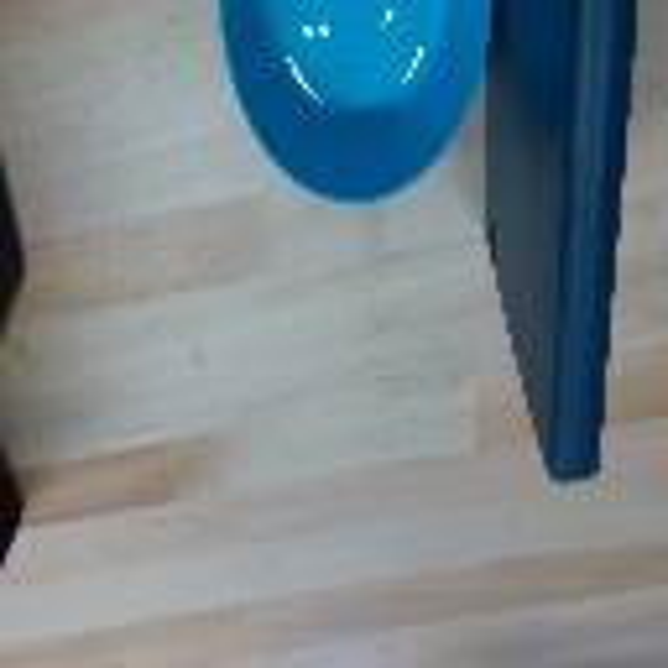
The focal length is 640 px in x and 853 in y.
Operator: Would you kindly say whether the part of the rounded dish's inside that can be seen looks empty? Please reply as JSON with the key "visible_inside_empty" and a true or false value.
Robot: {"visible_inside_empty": true}
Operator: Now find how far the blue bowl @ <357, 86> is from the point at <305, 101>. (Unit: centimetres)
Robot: 2.6 cm
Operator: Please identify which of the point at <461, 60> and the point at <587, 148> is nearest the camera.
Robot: the point at <587, 148>
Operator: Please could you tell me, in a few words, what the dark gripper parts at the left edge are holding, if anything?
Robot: Nothing that can be seen.
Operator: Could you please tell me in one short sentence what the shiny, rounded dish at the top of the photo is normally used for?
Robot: It is normally used for holding or serving food.
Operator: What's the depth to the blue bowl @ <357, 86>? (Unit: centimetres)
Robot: 30.7 cm
